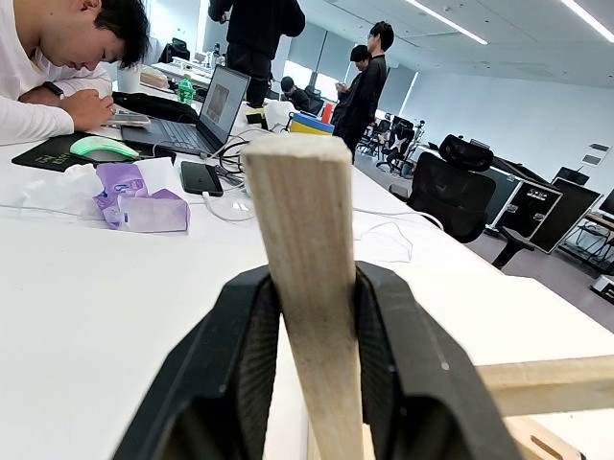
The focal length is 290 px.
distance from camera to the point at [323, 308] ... 3.3 inches
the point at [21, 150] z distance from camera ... 21.9 inches
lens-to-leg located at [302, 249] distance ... 2.9 inches
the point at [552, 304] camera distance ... 25.4 inches
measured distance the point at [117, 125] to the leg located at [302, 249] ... 42.2 inches
